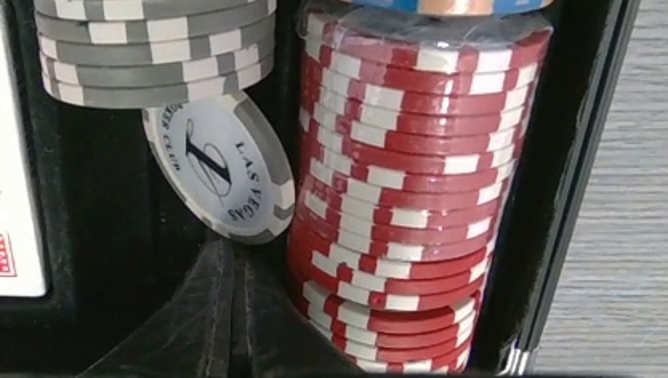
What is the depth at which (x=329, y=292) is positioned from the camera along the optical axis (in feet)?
0.417

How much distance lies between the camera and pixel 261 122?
0.117 metres

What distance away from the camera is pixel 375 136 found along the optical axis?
10.9cm

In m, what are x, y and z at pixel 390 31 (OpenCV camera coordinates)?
(0.008, -0.023, 0.102)

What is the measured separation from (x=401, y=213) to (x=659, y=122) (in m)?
0.083

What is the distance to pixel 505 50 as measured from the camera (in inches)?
4.09

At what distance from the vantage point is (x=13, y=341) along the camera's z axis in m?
0.140

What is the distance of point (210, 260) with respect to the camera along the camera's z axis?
0.132m

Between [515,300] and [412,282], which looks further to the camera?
[515,300]

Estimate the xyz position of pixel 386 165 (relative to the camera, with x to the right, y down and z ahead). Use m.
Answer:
(0.008, -0.004, 0.111)

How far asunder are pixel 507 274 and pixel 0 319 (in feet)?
0.351

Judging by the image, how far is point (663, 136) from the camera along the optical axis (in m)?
0.168

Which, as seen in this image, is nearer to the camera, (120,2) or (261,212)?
(120,2)

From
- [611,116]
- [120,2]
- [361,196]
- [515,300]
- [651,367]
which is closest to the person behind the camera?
[120,2]

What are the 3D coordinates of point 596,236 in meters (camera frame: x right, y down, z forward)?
(0.064, 0.012, 0.181)

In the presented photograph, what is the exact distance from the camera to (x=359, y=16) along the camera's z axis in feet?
0.344

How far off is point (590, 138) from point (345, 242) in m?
0.046

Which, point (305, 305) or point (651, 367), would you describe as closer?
point (305, 305)

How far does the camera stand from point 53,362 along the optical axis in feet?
0.453

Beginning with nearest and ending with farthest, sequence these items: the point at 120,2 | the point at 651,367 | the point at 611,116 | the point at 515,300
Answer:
1. the point at 120,2
2. the point at 515,300
3. the point at 611,116
4. the point at 651,367

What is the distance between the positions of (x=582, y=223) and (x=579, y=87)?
2.55 inches

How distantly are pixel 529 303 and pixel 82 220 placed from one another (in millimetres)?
92
